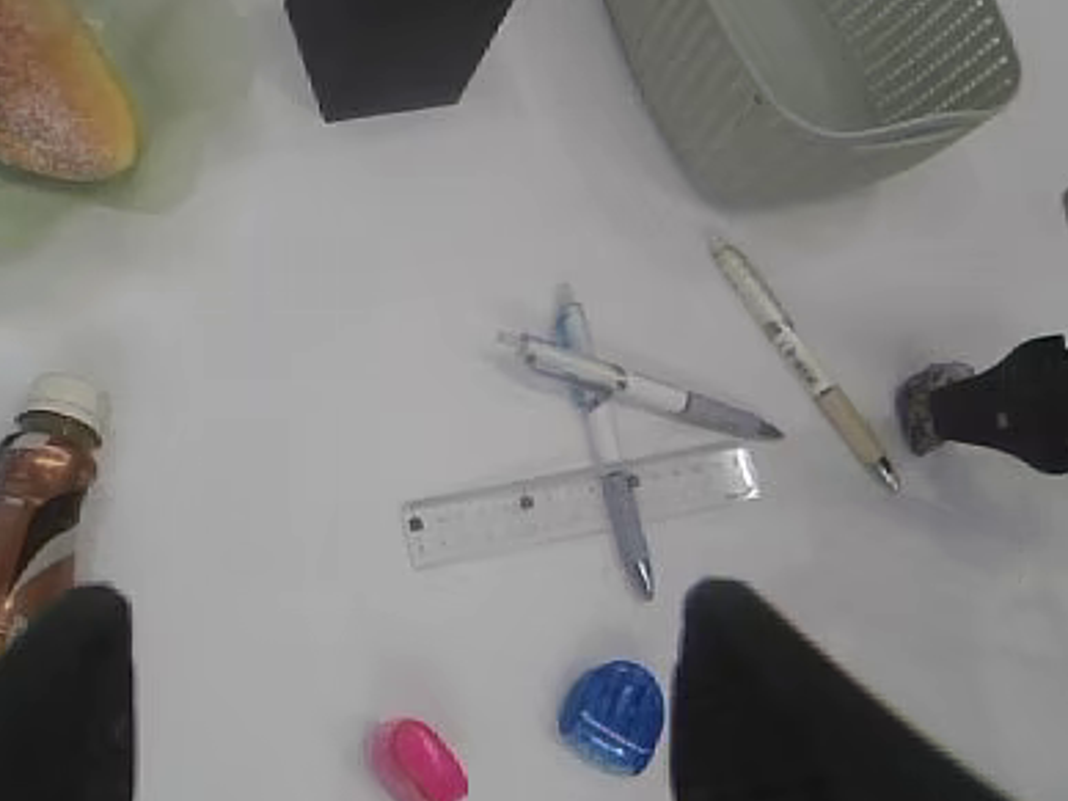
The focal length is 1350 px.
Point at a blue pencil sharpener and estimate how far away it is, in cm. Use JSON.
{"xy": [615, 711], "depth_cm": 54.3}
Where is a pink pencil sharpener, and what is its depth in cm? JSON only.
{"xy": [414, 761], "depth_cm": 49.7}
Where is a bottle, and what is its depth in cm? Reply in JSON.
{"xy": [4, 568], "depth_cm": 46.8}
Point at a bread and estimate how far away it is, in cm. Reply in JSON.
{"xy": [28, 86], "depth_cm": 54.2}
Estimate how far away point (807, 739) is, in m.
0.089
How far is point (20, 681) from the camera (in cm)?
9.8
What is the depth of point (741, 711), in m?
0.099
